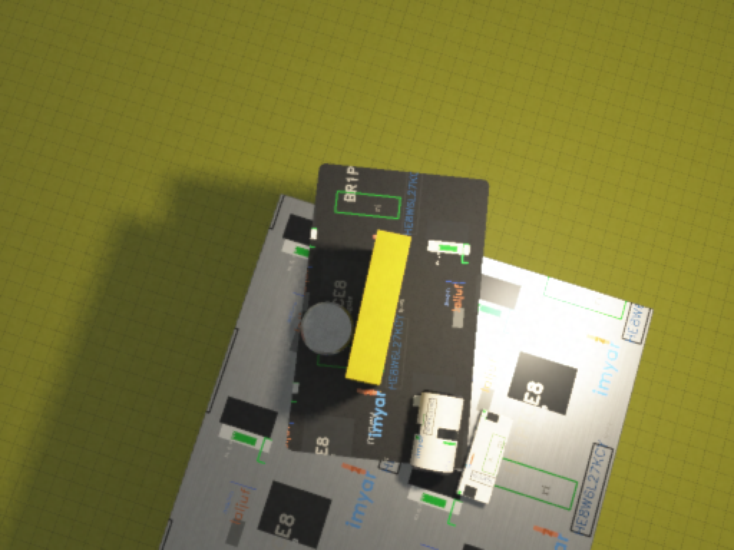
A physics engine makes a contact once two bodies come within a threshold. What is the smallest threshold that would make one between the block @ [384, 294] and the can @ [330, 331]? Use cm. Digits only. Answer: 0.7
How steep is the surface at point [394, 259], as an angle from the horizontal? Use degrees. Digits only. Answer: 0
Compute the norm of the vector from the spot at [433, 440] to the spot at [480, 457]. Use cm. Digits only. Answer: 9.6
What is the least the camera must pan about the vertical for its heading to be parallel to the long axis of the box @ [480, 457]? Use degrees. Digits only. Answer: 19
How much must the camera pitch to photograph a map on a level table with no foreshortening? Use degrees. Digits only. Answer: 9
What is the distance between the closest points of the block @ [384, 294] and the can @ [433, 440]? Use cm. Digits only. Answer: 6.9
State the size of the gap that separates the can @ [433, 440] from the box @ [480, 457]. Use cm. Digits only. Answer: 2.2
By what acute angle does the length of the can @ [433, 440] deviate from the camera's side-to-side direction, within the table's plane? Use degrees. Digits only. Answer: 80
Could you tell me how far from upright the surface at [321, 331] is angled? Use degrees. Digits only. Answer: 90
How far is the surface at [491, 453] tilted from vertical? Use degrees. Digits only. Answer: 90
